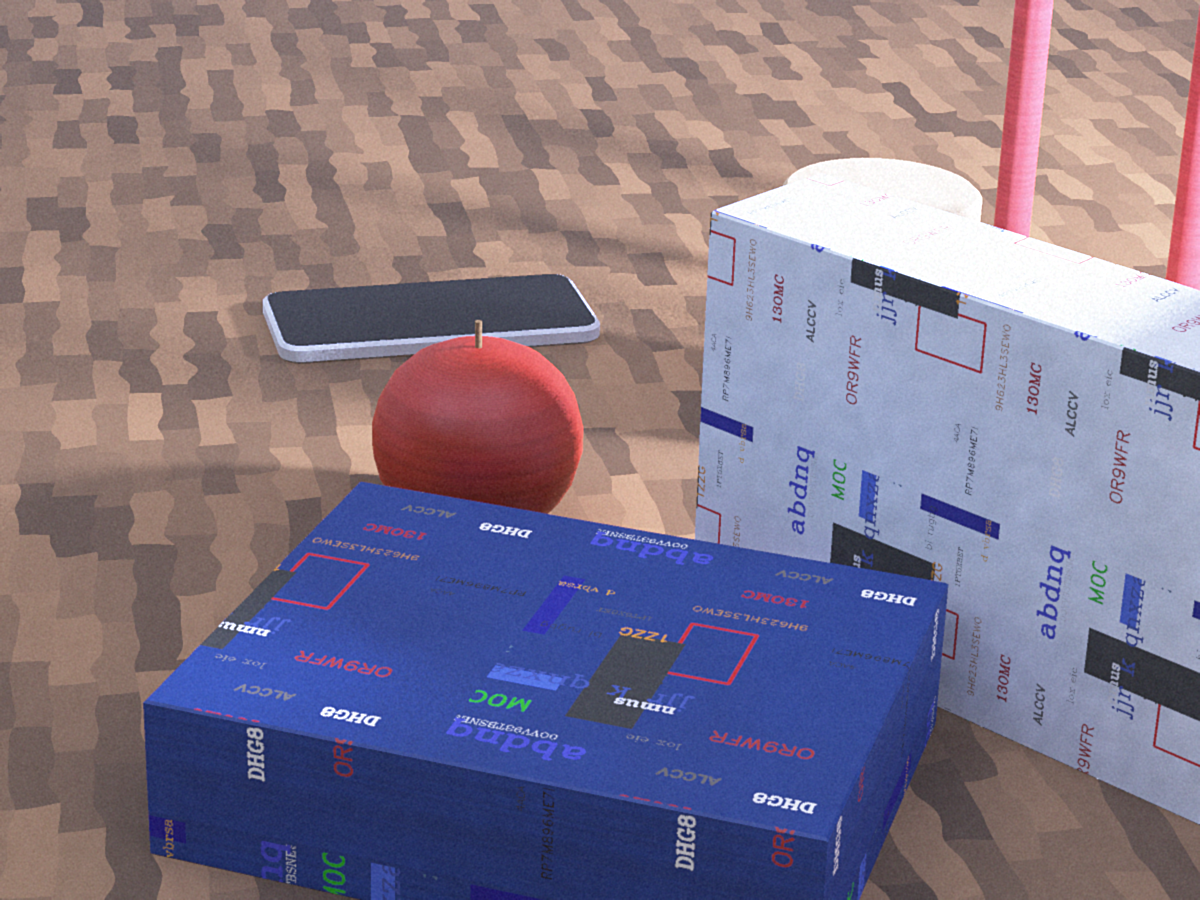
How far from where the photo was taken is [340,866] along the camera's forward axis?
78.5cm

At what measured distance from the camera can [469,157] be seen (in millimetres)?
1409

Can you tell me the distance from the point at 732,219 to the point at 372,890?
0.857ft

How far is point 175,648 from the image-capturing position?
3.025 feet

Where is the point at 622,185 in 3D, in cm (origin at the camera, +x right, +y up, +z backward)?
(1.2, 13.6, -137.6)

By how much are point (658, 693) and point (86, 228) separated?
594 mm

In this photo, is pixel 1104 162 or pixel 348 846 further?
pixel 1104 162

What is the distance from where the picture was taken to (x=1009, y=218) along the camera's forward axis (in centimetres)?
117.9

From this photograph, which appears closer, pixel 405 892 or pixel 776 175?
pixel 405 892

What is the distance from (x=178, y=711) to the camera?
78.1 centimetres

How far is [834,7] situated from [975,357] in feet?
2.925

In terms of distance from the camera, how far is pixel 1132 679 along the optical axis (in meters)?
0.839

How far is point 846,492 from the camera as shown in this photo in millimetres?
900

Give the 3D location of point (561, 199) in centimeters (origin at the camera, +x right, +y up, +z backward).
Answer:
(-1.9, 12.7, -135.4)

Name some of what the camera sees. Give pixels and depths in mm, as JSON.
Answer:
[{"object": "phone", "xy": [425, 316], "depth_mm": 1183}]

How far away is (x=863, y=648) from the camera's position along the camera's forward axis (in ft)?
2.706

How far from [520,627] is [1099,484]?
0.184 meters

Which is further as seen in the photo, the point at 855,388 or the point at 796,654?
the point at 855,388
